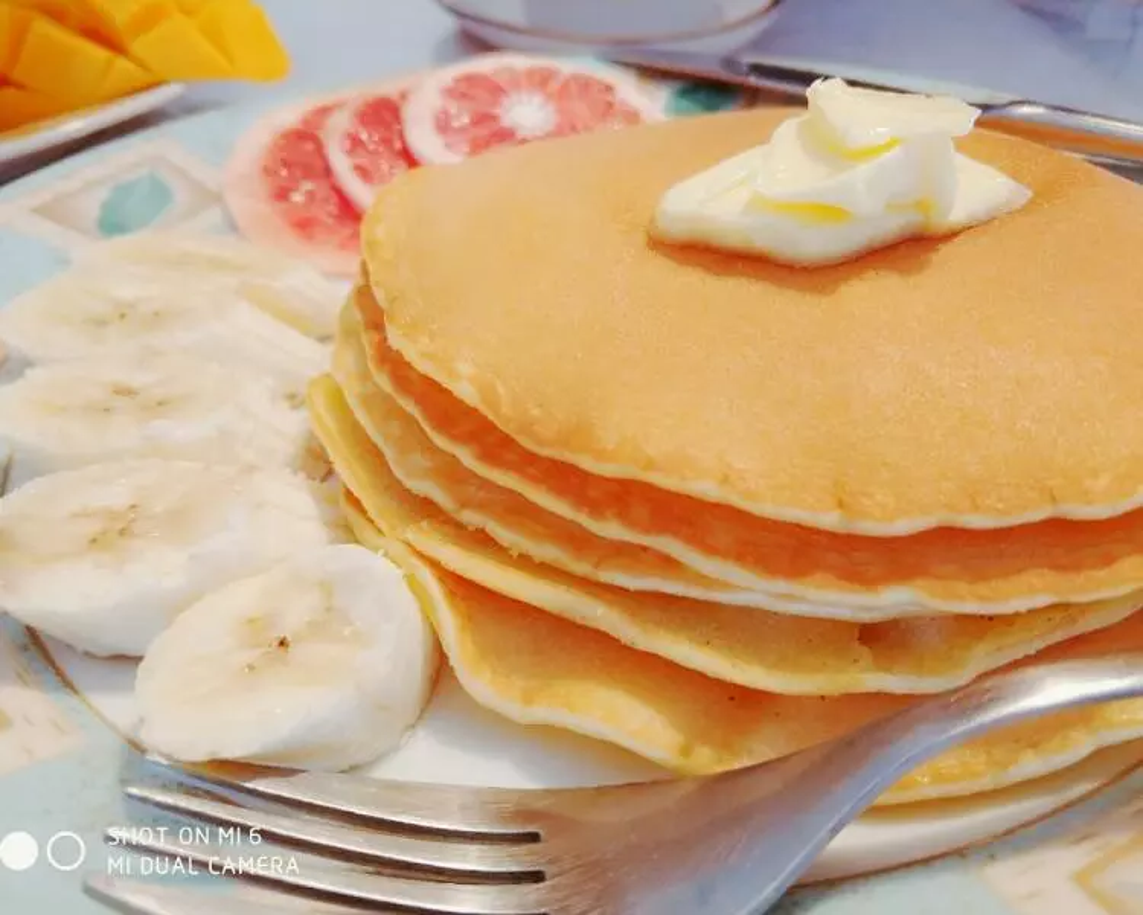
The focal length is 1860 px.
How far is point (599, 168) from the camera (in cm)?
27.7
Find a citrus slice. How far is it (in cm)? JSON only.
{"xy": [517, 105], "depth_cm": 38.8}
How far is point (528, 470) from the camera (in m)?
0.239
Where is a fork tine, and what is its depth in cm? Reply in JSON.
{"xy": [352, 837], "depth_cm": 22.3}
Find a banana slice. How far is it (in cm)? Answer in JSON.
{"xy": [291, 667], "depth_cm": 23.4}
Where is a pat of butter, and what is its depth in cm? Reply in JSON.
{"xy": [842, 180], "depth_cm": 24.5}
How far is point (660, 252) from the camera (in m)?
0.253
